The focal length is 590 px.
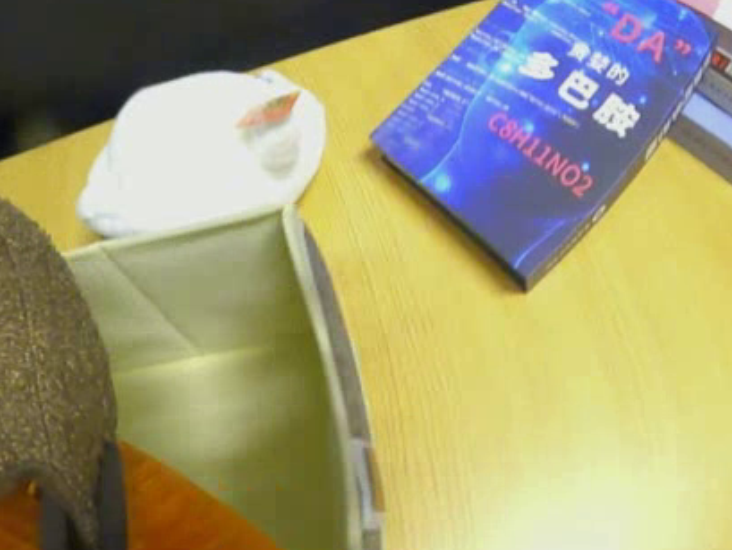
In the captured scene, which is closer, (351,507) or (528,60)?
(351,507)

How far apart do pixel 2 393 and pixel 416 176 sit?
0.342m

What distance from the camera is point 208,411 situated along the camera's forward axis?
358mm

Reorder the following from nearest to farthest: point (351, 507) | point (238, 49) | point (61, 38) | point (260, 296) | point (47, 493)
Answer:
point (47, 493) < point (351, 507) < point (260, 296) < point (61, 38) < point (238, 49)

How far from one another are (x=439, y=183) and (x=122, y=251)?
0.232 metres

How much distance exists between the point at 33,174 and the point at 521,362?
0.509 metres

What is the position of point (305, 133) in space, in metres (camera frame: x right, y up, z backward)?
(-0.037, 0.106, -0.382)

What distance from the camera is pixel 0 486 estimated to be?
0.096 m

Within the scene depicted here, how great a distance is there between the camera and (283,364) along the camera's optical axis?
371 millimetres

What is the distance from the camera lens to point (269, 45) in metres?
0.594

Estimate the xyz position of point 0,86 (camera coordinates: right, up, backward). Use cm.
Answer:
(-37.7, 23.5, -50.6)

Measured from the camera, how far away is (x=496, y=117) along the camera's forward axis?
402 millimetres

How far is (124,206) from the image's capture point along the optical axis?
0.341 metres

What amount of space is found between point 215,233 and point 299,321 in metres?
0.119

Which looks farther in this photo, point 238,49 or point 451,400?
point 238,49

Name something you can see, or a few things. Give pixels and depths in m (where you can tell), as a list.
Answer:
- wooden table (543, 477): 0.327 m
- white crumpled bag (203, 156): 0.340 m
- storage box (342, 387)

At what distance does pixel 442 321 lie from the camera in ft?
1.289

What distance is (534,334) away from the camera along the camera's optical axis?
380 mm
